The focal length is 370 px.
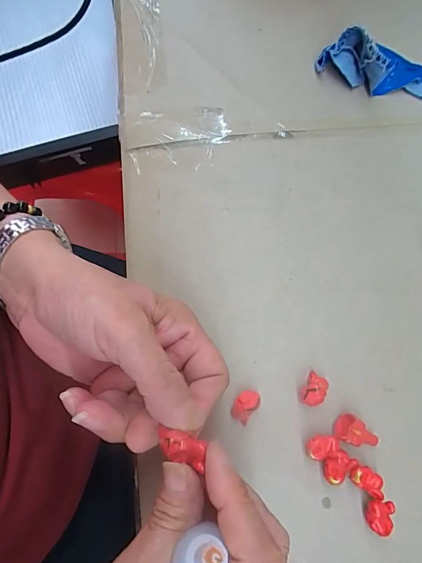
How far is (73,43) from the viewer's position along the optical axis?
22.05 inches

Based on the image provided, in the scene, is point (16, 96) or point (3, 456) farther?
point (16, 96)

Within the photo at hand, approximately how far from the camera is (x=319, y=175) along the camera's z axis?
279 mm

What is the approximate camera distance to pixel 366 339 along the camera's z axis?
0.254 meters

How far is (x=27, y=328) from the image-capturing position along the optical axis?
0.203 metres

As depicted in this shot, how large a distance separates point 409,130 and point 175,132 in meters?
0.185

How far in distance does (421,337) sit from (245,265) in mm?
129

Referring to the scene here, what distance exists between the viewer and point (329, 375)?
0.248 m

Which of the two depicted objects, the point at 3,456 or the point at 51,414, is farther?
the point at 51,414

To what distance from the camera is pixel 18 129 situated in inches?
22.41

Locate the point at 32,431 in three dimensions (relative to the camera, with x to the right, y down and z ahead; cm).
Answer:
(-12.5, 10.4, 25.2)

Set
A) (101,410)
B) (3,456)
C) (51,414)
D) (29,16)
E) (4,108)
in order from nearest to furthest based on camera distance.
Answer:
(101,410)
(3,456)
(51,414)
(4,108)
(29,16)

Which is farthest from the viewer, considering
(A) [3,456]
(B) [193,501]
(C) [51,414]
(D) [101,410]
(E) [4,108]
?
(E) [4,108]

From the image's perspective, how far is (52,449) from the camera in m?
0.273

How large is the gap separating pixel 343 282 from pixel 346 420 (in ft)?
0.295

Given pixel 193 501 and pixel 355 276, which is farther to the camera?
pixel 355 276

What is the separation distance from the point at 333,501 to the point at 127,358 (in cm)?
16.3

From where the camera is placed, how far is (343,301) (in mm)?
255

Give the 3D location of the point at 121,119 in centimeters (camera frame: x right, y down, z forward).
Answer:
(-7.3, -13.0, 29.1)

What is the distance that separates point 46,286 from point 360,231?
21.2cm

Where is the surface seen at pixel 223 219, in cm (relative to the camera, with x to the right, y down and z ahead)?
(0.9, -4.6, 26.8)

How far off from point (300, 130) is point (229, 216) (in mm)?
91

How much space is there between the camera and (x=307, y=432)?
24.2 cm
